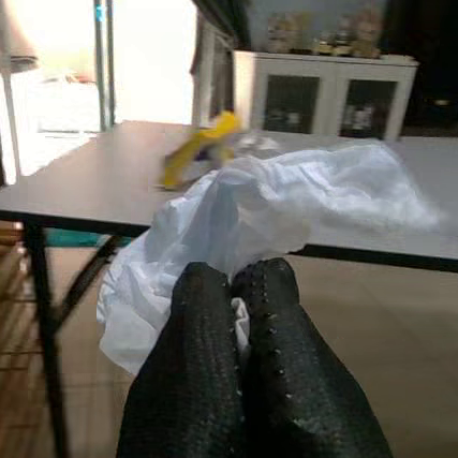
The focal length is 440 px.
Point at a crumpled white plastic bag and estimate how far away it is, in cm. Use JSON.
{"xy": [286, 216], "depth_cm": 9.9}
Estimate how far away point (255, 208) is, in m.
0.100
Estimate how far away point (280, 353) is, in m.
0.063
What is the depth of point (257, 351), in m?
0.066
